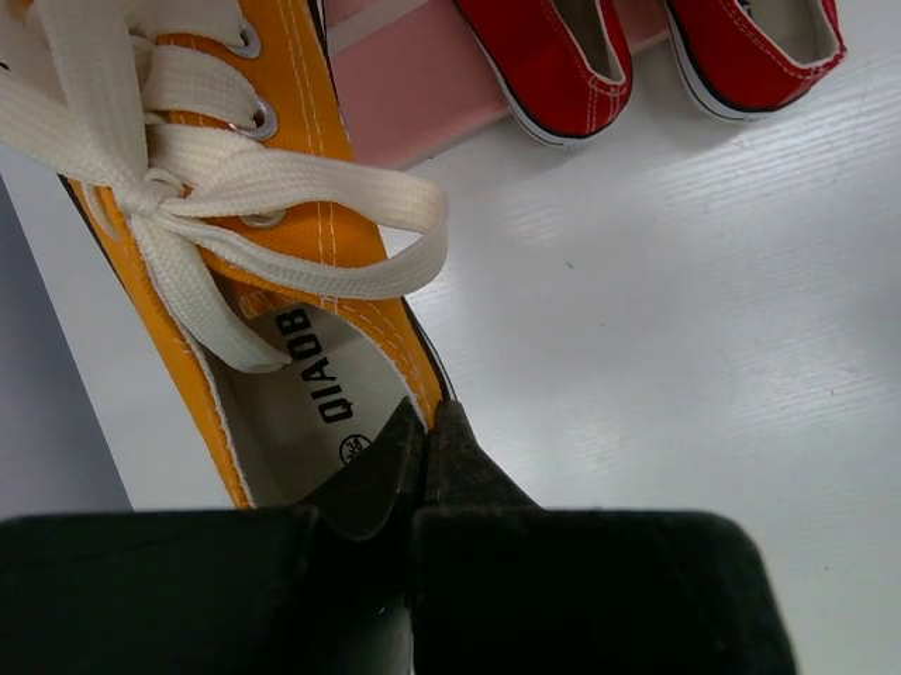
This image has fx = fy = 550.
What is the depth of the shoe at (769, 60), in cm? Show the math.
Real span ≈ 7.9 cm
Endpoints: (677, 60), (842, 60)
Span in the image = 842 - 677 = 165 px
Depth = focal length · real span / span in the image = 550 · 7.9 / 165 = 26.3 cm
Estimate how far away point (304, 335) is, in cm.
13.5
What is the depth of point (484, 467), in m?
0.093
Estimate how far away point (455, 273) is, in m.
0.368
